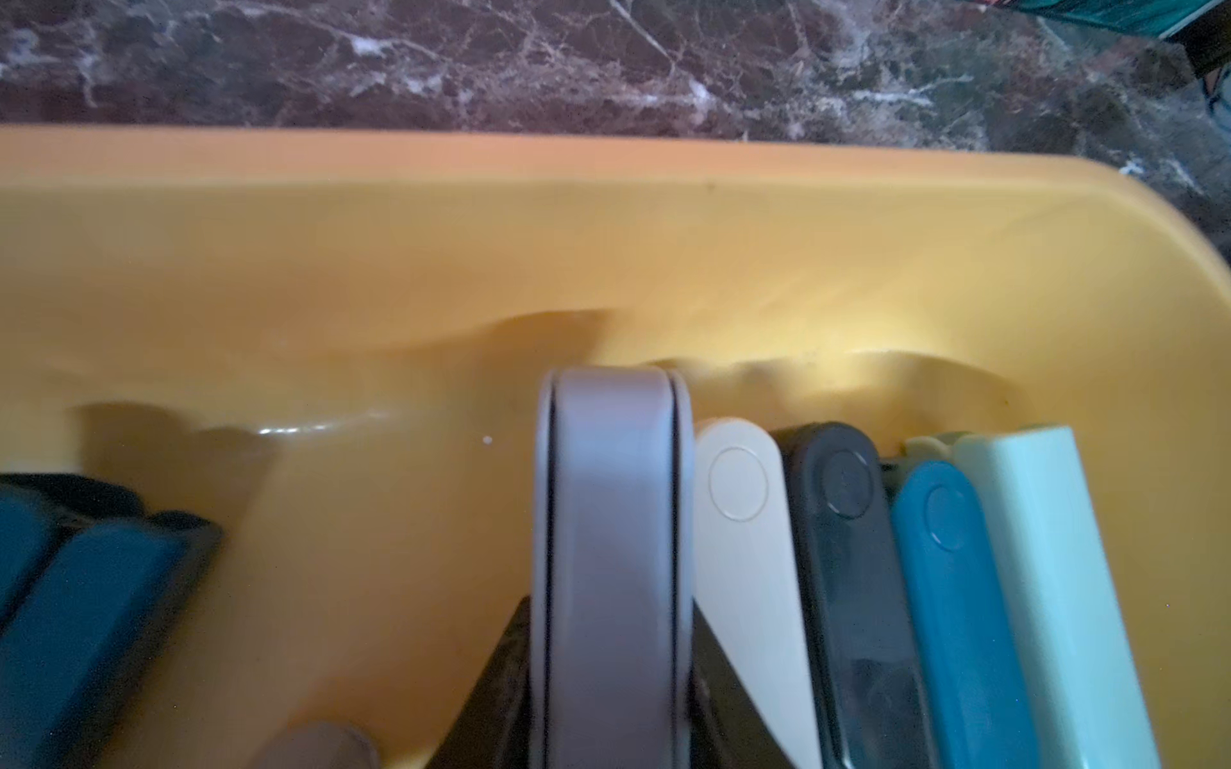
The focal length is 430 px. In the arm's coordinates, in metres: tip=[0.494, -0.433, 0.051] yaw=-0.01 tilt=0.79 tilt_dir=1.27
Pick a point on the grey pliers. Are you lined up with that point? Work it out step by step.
Grey pliers: at (611, 533)
Going straight down, the gripper lands at: (605, 616)
Gap right in the image ≈ -0.008 m
Gap up in the image ≈ 0.018 m
Image right, in the arm's axes = (cos(yaw), sin(yaw)) = (cos(-0.01), sin(-0.01)) = (1.000, -0.010)
Image up, in the arm's axes = (-sin(yaw), cos(yaw)) = (0.010, 1.000)
Move = gap right · image right + gap up · image up = -0.008 · (1.000, -0.010) + 0.018 · (0.010, 1.000) = (-0.008, 0.018) m
Target = tip + move = (0.494, -0.433) + (-0.008, 0.018) = (0.486, -0.415) m
Length of the move = √((-0.008)² + 0.018²) = 0.01970 m
Lined up (within 0.02 m)? 0.01970 < 0.02, so yes
